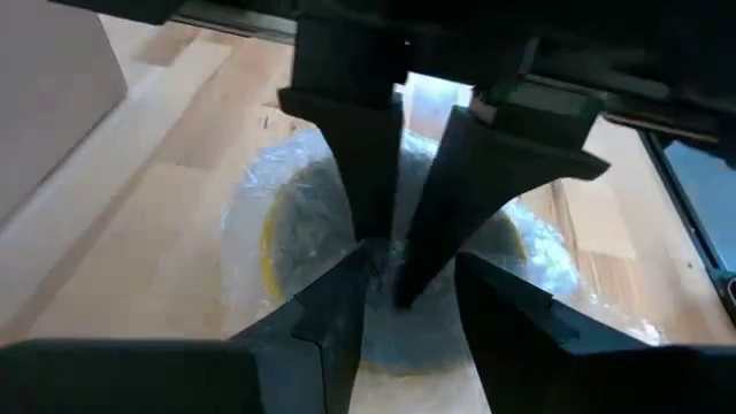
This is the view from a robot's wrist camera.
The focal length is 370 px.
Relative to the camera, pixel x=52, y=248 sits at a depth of 7.9 inches.
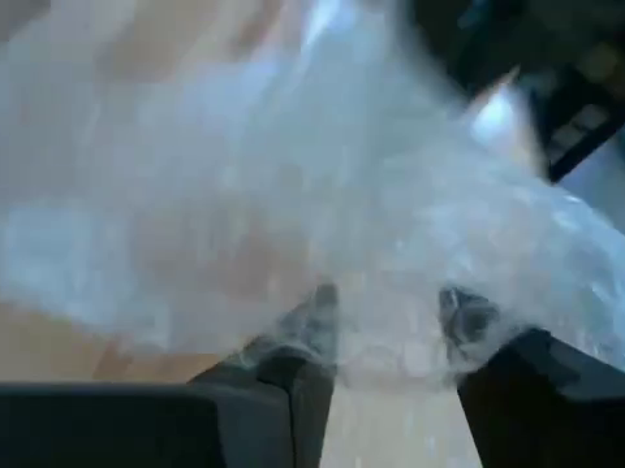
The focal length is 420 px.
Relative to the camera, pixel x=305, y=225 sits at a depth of 11.4 inches.
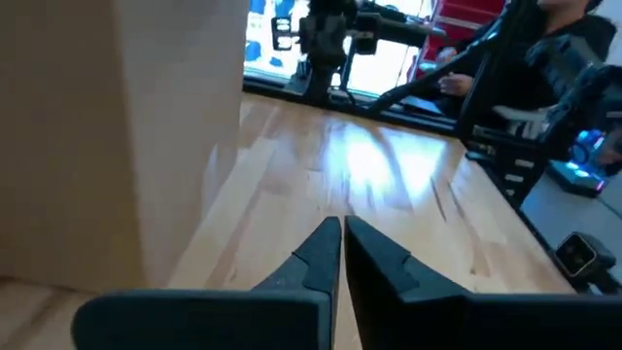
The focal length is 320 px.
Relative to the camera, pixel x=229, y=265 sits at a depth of 11.8 inches.
